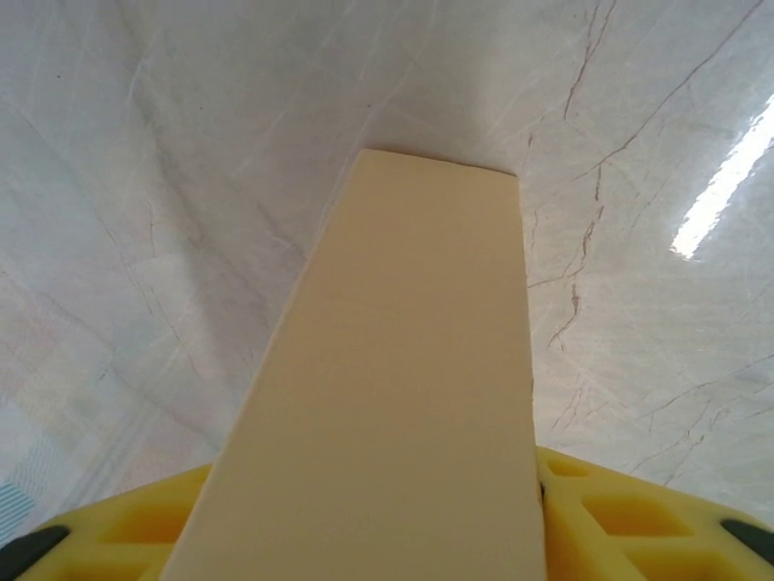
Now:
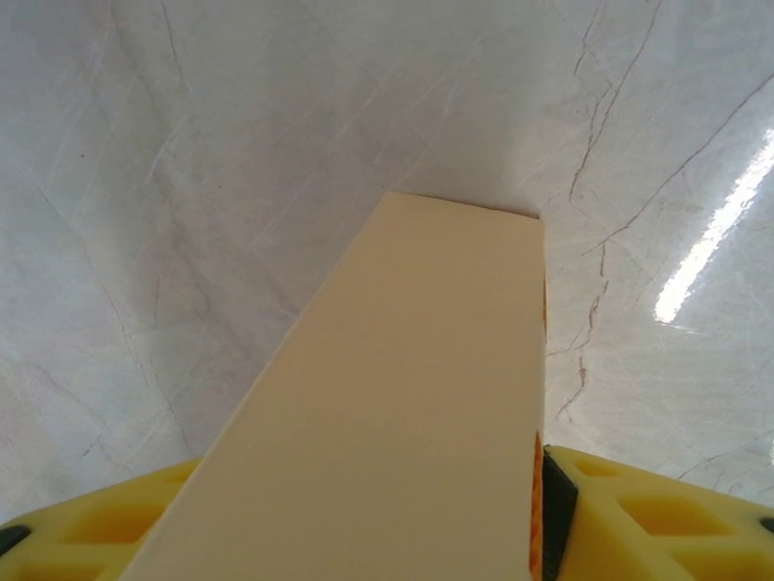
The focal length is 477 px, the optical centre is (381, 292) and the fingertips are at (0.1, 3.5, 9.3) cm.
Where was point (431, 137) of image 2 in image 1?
[416, 49]
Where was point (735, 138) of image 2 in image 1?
[748, 44]
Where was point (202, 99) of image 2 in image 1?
[175, 14]
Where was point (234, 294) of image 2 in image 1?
[225, 222]
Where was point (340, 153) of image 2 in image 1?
[322, 69]
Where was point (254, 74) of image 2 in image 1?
out of view
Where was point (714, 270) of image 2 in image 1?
[715, 194]
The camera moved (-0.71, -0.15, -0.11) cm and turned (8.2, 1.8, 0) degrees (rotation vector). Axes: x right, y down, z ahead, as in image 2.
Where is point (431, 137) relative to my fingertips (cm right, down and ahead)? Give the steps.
Same point in image 1: (416, 49)
Lens distortion: small
Without the rotation = (416, 49) rotated by (-8.2, -1.8, 0) degrees = (399, 130)
Shift in x = 399 - 431 = -32 px
Pixels from centre = 399 - 381 = 18 px
Depth = (focal length · move right - pixels from centre · move ahead) / shift = (477 · (-0.71) - 18 · (-0.11)) / (-32) = (-338.67 - (-1.98)) / (-32) = -336.69 / (-32) = 10.5 cm
Right of the camera = (x - centre x) · depth / focal length = (431 - 381) · 10.5 / 477 = 1.1 cm
Down from the camera = (y - centre y) · depth / focal length = (137 - 292) · 10.5 / 477 = -3.4 cm
From the fingertips = (right, down, depth) - fingertips = (1.1, -3.4, 10.5) - (0.1, 3.5, 9.3) = (1.0, -6.9, 1.2) cm
If I closed now, would that point be between the fingertips? no
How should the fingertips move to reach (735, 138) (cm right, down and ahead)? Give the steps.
Same point in image 1: (748, 44)
Lens distortion: small
Without the rotation = (748, 44) rotated by (-8.2, -1.8, 0) degrees = (704, 130)
Shift in x = 704 - 735 = -31 px
Pixels from centre = 704 - 381 = 323 px
Depth = (focal length · move right - pixels from centre · move ahead) / shift = (477 · (-0.71) - 323 · (-0.11)) / (-31) = (-338.67 - (-35.53)) / (-31) = -303.14 / (-31) = 9.8 cm
Right of the camera = (x - centre x) · depth / focal length = (735 - 381) · 9.8 / 477 = 7.3 cm
Down from the camera = (y - centre y) · depth / focal length = (138 - 292) · 9.8 / 477 = -3.2 cm
From the fingertips = (right, down, depth) - fingertips = (7.3, -3.2, 9.8) - (0.1, 3.5, 9.3) = (7.2, -6.7, 0.5) cm
If I closed now, would that point be between the fingertips? no
